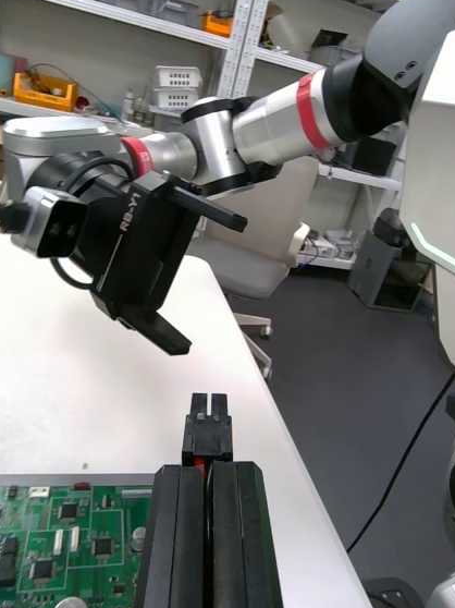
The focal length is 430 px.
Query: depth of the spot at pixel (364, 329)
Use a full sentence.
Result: The range from the camera to the spot at pixel (364, 329) is 114.7 in.
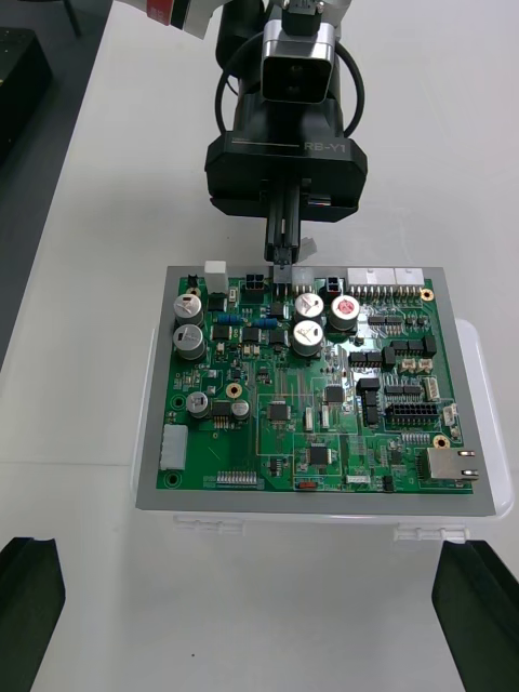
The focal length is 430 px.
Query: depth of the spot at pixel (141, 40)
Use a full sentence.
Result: The range from the camera to the spot at pixel (141, 40) is 27.3 in.
